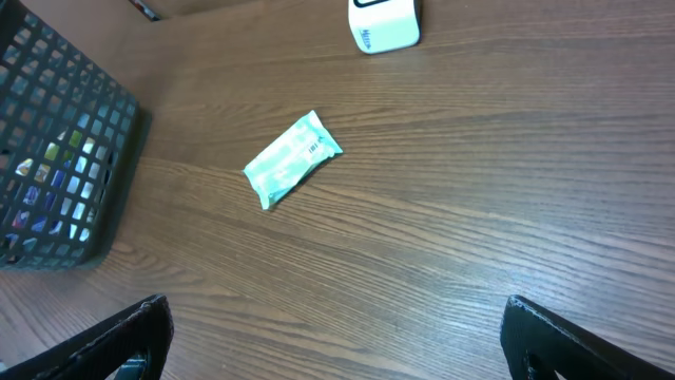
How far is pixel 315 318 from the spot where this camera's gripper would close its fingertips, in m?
0.306

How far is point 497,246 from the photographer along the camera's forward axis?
0.326 m

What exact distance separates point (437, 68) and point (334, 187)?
20.2 centimetres

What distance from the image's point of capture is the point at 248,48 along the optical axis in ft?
2.138

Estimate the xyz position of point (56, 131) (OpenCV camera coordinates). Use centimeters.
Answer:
(-43.9, -8.9, 53.5)

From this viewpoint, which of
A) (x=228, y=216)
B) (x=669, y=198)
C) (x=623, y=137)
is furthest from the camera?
(x=228, y=216)

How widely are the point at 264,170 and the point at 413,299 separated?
25.5 centimetres

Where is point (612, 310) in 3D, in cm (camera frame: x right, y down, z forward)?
(22.1, 9.8, 27.0)

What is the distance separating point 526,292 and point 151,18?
3.555ft

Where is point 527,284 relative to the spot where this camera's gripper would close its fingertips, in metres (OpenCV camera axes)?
(0.172, 0.051, 0.207)

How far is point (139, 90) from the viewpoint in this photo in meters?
0.789

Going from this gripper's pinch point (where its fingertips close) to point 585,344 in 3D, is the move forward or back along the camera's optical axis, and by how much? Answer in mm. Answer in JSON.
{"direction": "back", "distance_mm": 30}

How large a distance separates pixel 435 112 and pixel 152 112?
0.598m

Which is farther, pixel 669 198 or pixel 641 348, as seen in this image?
pixel 669 198

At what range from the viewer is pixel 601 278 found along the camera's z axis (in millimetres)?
281

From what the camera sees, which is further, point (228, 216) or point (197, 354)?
point (228, 216)

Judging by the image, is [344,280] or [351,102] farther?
[351,102]

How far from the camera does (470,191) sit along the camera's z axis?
0.357 meters

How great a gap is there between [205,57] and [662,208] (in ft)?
2.470

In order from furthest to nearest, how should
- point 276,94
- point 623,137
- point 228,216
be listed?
point 276,94 → point 228,216 → point 623,137

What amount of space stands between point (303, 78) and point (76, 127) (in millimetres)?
387

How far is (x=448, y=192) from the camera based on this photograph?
1.205ft

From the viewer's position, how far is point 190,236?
1.706 ft

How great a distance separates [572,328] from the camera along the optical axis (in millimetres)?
72

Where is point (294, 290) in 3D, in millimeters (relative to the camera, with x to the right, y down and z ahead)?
(-47, 121, 405)

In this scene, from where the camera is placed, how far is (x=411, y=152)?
16.00 inches

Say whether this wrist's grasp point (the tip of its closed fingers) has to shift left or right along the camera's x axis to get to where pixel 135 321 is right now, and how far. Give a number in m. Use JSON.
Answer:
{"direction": "left", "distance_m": 0.046}
